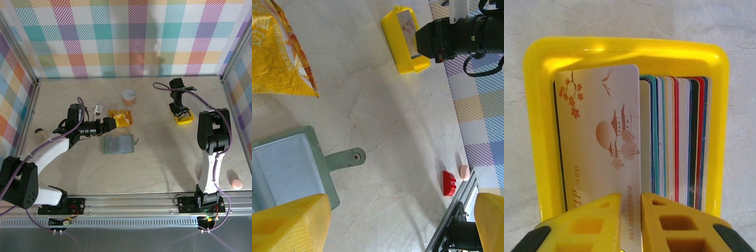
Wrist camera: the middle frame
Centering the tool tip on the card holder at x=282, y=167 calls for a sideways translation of 0.12 meters to the left.
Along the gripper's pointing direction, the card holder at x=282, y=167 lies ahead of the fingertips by 0.10 meters.
